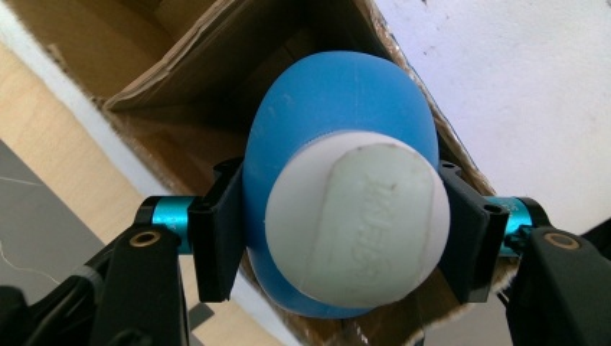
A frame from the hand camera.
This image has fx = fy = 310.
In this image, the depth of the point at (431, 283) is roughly 161mm.
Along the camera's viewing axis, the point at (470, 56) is 259mm out.
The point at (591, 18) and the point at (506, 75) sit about 73mm from each other.
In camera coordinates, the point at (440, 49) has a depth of 259mm.
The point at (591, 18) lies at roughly 249mm from the camera.
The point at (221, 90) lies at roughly 224mm from the camera.
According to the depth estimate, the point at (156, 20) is 249mm from the camera.
